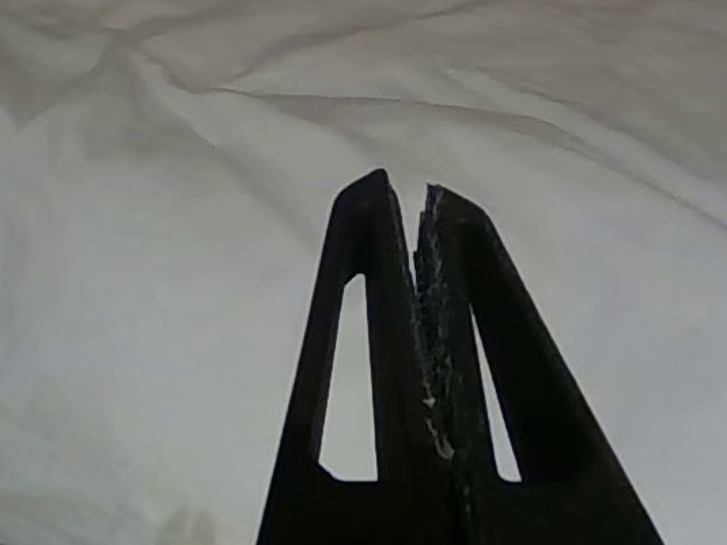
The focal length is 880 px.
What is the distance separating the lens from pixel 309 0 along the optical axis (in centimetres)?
54.5

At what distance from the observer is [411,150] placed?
43.9cm

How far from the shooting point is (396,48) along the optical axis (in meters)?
0.509

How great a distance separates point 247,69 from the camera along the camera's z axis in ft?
1.597

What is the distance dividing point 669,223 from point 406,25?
7.99 inches

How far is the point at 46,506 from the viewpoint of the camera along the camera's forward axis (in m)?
0.428

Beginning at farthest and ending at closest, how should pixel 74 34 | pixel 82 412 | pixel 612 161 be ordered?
pixel 74 34 → pixel 612 161 → pixel 82 412

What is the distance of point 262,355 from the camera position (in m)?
0.403

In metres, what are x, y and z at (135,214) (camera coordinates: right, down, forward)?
(-0.108, -0.028, 0.414)

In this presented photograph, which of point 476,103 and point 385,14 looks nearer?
point 476,103

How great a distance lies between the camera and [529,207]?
43.0 cm

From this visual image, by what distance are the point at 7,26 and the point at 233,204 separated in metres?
0.193

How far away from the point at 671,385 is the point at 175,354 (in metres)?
0.231

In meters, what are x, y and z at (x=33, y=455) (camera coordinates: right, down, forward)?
(-0.157, 0.087, 0.416)

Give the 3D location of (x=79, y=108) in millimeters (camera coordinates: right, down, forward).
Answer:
(-146, -85, 448)

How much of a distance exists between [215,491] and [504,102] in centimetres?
25.2

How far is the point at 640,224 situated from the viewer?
16.91 inches

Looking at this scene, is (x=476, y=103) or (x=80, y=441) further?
(x=476, y=103)

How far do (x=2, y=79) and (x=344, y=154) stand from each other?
178 mm

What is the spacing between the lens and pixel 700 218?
43.4cm

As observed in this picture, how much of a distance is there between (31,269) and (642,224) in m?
0.292

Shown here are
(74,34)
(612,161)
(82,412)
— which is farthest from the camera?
(74,34)

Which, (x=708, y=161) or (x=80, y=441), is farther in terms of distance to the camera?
(x=708, y=161)
